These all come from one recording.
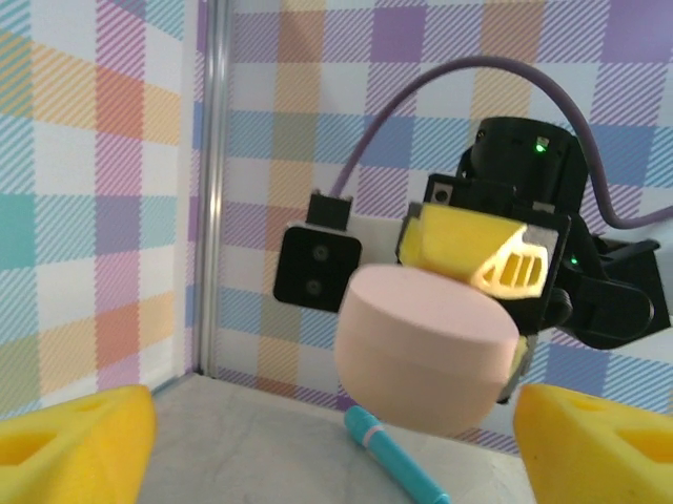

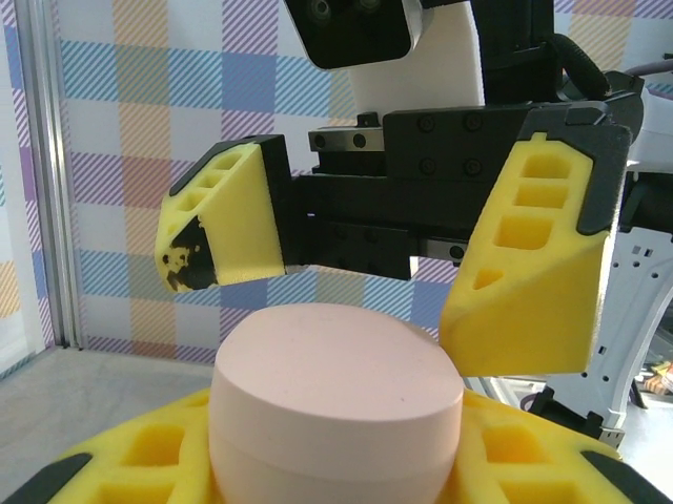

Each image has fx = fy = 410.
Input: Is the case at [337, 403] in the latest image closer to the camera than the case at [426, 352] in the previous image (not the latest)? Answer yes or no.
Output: yes
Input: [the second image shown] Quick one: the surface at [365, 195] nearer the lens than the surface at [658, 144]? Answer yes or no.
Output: yes
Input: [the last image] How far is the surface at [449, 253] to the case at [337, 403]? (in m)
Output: approx. 0.119 m
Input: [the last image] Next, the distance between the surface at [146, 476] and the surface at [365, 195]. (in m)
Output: approx. 0.130 m
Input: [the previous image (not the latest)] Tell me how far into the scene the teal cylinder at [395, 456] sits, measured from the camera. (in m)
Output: approx. 0.555 m
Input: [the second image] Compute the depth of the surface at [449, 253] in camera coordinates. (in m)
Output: approx. 0.164 m
